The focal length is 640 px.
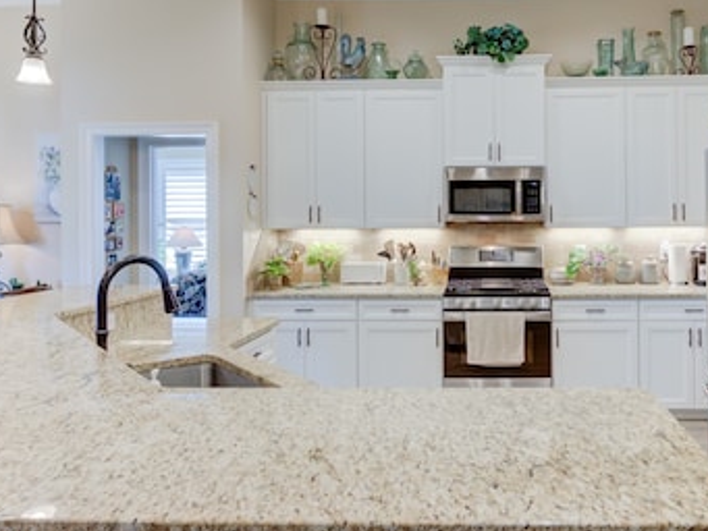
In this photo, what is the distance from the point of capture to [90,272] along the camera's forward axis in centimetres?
480

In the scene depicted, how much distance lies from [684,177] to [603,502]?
3960 mm

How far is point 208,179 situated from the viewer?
457 cm

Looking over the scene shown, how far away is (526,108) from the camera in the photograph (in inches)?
173

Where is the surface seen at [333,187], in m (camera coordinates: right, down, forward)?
(-0.13, -0.58, 4.79)

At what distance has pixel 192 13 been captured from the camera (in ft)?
14.7

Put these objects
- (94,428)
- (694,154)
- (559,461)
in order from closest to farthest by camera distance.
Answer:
(559,461) < (94,428) < (694,154)

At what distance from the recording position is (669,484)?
988 mm

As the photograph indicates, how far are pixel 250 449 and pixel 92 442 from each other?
292 mm

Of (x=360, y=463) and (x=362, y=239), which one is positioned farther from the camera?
(x=362, y=239)

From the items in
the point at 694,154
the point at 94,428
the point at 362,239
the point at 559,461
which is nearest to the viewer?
the point at 559,461

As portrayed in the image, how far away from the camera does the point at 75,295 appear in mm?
3208

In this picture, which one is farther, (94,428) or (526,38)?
(526,38)

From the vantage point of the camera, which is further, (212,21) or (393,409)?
(212,21)

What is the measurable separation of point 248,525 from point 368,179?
12.8 ft

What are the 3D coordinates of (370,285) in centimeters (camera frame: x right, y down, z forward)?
(14, 13, 478)

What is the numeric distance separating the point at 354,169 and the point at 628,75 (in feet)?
6.99

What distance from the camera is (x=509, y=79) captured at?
439cm

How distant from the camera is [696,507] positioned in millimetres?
910

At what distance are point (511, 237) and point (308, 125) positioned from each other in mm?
1741

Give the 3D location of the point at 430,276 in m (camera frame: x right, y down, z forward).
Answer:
(0.60, 0.08, 4.91)

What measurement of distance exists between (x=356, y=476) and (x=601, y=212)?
3.81m

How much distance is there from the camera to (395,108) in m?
4.64
